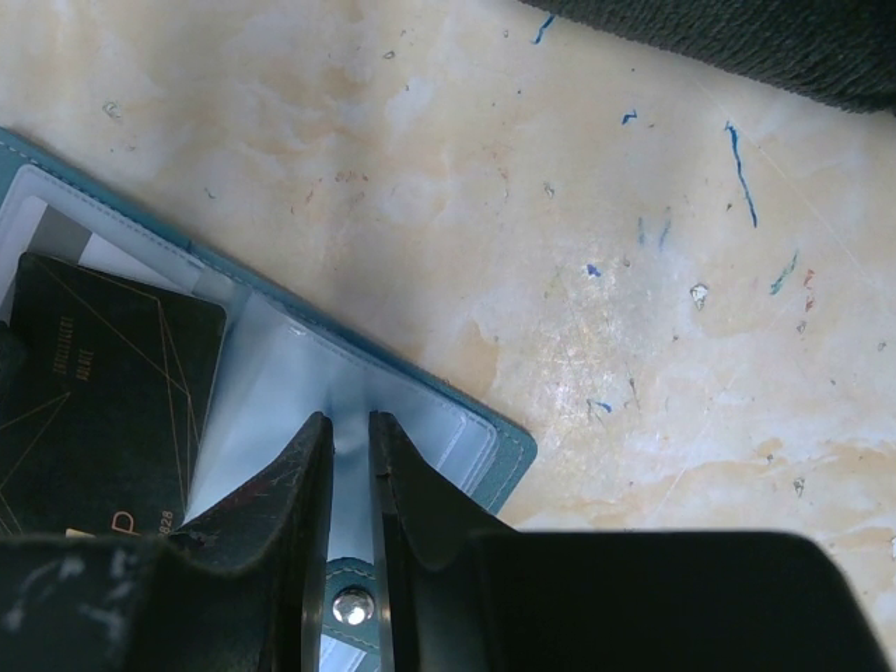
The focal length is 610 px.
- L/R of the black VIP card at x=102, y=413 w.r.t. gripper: Left
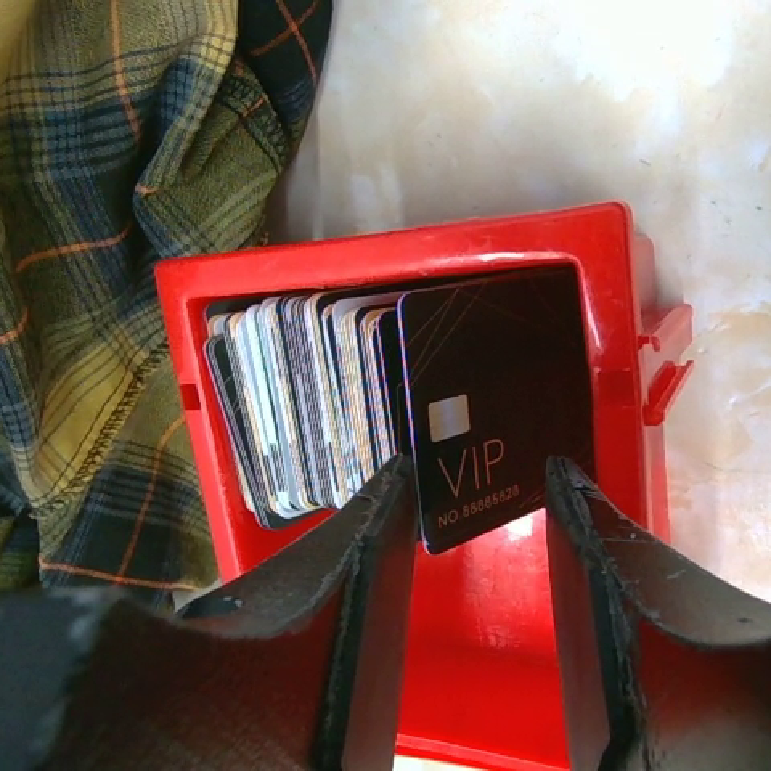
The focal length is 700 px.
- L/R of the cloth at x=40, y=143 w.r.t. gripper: Left
